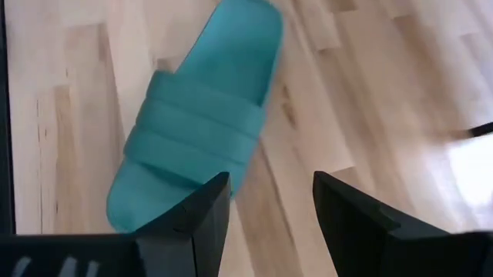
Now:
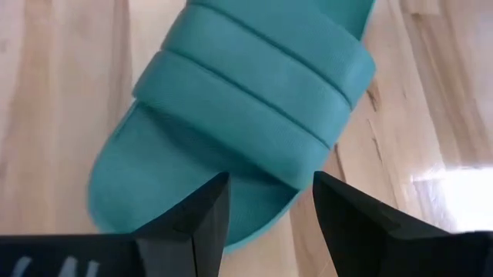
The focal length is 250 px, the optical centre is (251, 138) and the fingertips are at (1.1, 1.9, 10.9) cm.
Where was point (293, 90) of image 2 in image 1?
[216, 138]
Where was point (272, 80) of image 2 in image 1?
[202, 135]
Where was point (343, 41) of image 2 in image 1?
[245, 108]
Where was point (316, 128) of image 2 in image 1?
[235, 156]
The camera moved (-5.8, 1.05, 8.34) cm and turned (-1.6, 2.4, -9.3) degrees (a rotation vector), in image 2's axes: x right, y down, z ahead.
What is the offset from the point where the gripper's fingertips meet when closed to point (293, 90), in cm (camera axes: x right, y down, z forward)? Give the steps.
Same point in image 1: (216, 138)
Lens distortion: small
Without the rotation = (216, 138) rotated by (1.6, -2.4, 9.3) degrees = (206, 124)
Parallax in x = 206 - 293 = -87 px
Pixels from centre = 206 - 251 = -45 px
Depth = (focal length * move right - pixels from centre * move ahead) / parallax = (250 * (-5.8) - (-45) * 8.34) / (-87) = (-1450 - (-375.3)) / (-87) = -1074.7 / (-87) = 12.4 cm
Right of the camera = (x - centre x) * depth / focal length = (293 - 251) * 12.4 / 250 = 2.1 cm
Down from the camera = (y - centre y) * depth / focal length = (90 - 138) * 12.4 / 250 = -2.4 cm
Offset = (right, down, depth) - fingertips = (2.1, -2.4, 12.4) - (1.1, 1.9, 10.9) = (1.0, -4.3, 1.5) cm
Would closing now pinch that exact spot? no
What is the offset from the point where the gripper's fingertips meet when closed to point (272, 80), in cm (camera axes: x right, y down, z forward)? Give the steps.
Same point in image 1: (202, 135)
Lens distortion: small
Without the rotation = (202, 135) rotated by (1.6, -2.4, 9.3) degrees = (193, 119)
Parallax in x = 193 - 272 = -79 px
Pixels from centre = 193 - 251 = -58 px
Depth = (focal length * move right - pixels from centre * move ahead) / parallax = (250 * (-5.8) - (-58) * 8.34) / (-79) = (-1450 - (-483.72)) / (-79) = -966.28 / (-79) = 12.2 cm
Right of the camera = (x - centre x) * depth / focal length = (272 - 251) * 12.2 / 250 = 1.0 cm
Down from the camera = (y - centre y) * depth / focal length = (80 - 138) * 12.2 / 250 = -2.8 cm
Offset = (right, down, depth) - fingertips = (1.0, -2.8, 12.2) - (1.1, 1.9, 10.9) = (-0.1, -4.7, 1.3) cm
Would closing now pinch that exact spot? no
